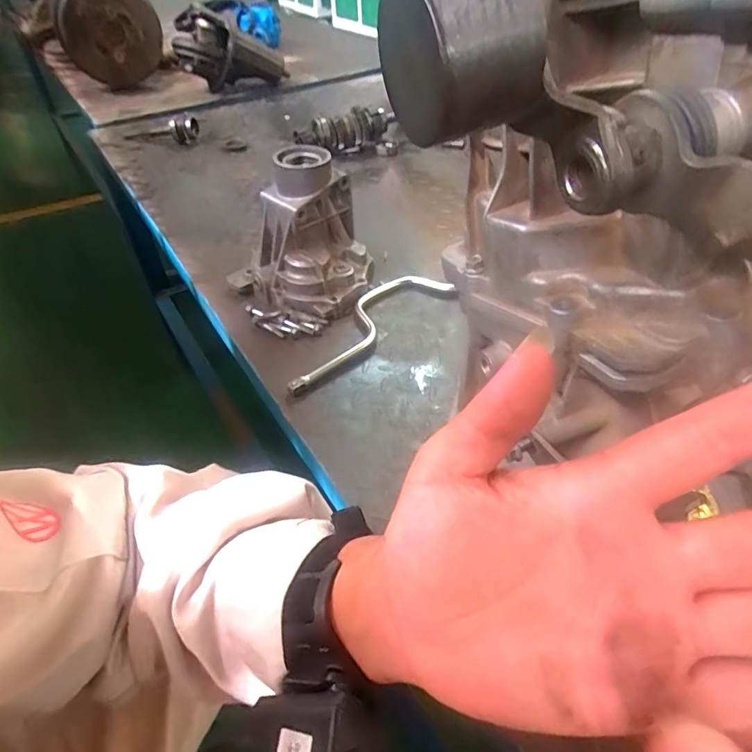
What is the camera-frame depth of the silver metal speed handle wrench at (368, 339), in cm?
64.0
